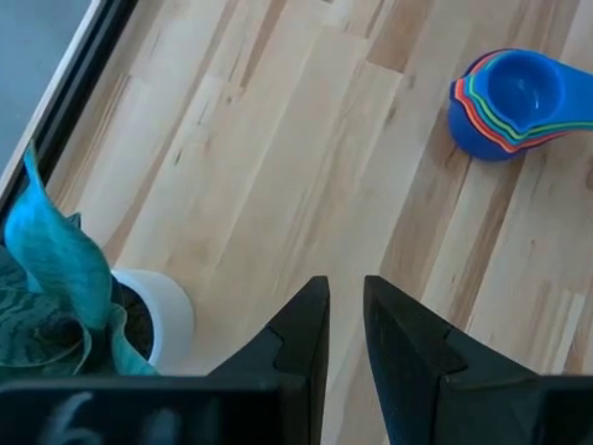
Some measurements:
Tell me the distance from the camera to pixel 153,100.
0.394m.
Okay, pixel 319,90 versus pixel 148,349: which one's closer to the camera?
Pixel 148,349.
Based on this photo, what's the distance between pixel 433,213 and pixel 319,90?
0.158m.
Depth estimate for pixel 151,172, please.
0.384m.
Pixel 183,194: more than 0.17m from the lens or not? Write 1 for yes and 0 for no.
1
